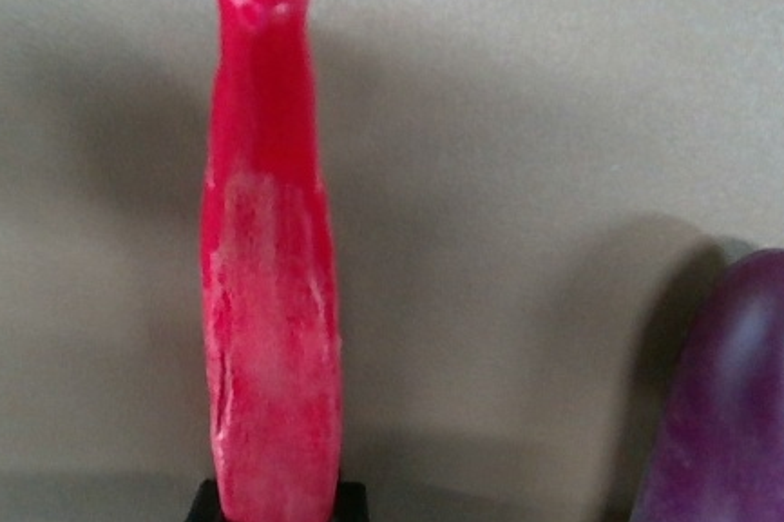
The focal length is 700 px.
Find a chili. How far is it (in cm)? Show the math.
Pixel: (272, 287)
Edges: (204, 311), (338, 307)
Size in pixels = √((338 − 204)² + (311 − 307)²) = 134 px
Actual size ≈ 2.2 cm
Distance = focal length × actual size ÷ size in pixels = 700 × 2.2 ÷ 134 = 11.5 cm
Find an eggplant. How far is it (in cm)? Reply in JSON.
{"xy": [761, 470], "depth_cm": 12.3}
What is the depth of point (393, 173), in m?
0.132
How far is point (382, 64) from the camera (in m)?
0.125
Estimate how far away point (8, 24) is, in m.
0.117
